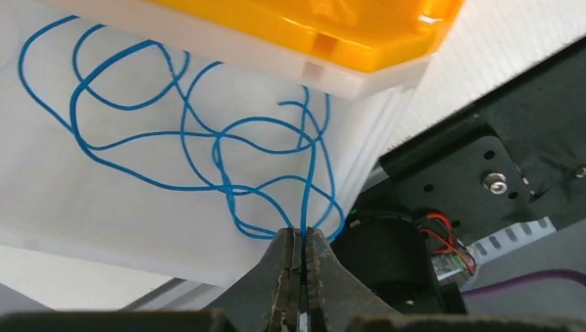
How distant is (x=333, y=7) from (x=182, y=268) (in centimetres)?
13.3

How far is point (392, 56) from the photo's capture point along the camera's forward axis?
5.72 inches

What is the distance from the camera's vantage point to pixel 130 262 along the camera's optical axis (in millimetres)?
197

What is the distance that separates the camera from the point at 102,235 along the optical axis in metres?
0.202

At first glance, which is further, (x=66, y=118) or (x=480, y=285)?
(x=480, y=285)

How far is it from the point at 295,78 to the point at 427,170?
0.456ft

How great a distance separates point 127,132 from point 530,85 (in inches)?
8.73

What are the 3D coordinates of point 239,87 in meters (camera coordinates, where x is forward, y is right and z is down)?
(0.226, -0.028, -0.041)

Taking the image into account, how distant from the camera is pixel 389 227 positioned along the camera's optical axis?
0.261 m

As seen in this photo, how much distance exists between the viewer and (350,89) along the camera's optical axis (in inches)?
5.65

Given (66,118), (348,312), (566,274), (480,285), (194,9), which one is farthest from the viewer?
(566,274)

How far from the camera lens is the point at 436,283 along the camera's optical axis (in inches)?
9.64

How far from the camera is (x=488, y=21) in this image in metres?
0.203

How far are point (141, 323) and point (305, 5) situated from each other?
128 millimetres

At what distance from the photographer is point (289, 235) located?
0.430ft

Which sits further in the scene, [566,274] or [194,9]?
[566,274]

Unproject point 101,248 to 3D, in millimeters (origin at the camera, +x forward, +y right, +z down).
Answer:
(196, -88, 38)

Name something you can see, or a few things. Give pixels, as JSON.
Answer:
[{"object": "loose blue cable", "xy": [182, 133]}]
